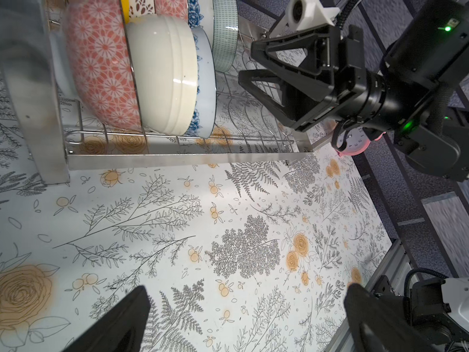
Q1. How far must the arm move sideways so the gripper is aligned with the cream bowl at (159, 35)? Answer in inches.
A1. 2.9 in to the left

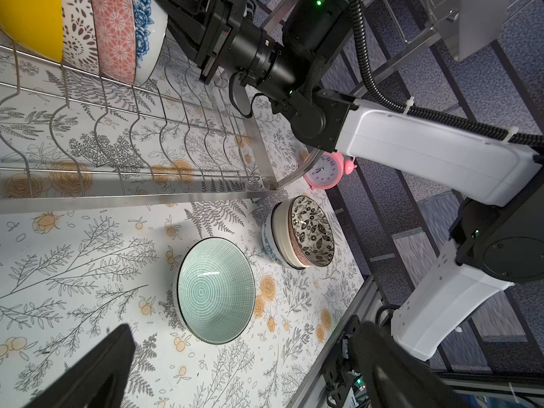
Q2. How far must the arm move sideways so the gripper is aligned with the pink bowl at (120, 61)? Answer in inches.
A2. 5.3 in to the left

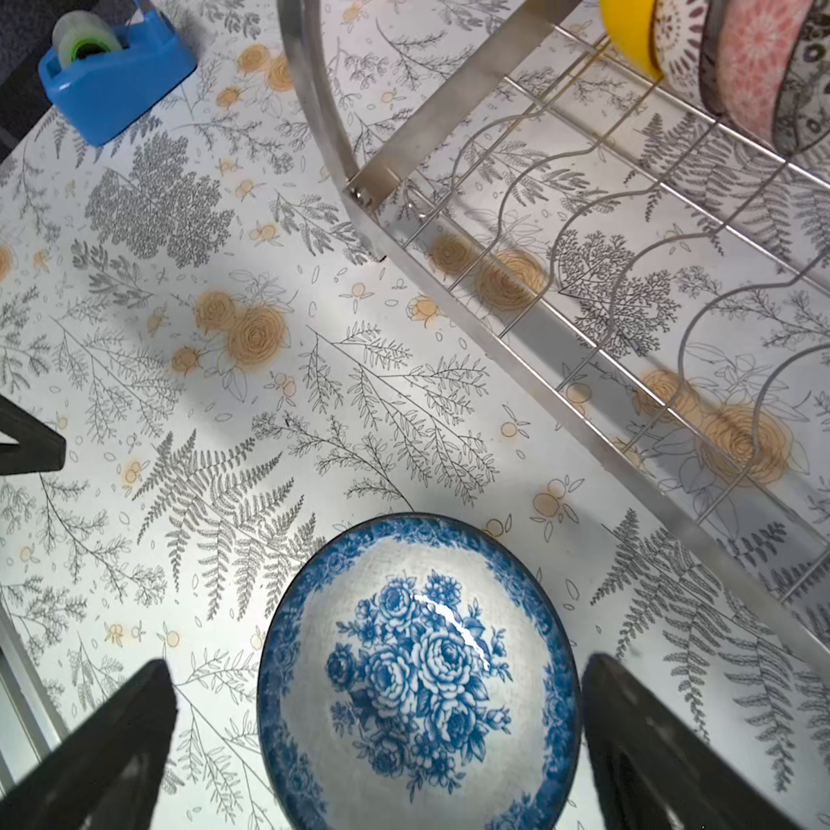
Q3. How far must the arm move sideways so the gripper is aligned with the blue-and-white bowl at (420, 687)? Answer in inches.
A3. 0.8 in to the right

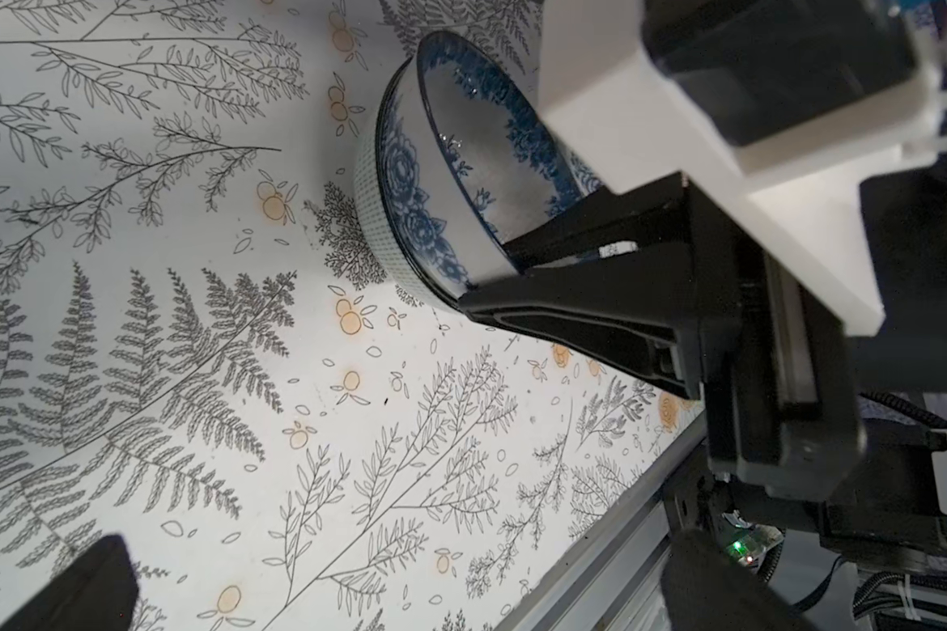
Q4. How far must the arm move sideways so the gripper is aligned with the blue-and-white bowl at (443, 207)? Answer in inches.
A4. 0.6 in to the right

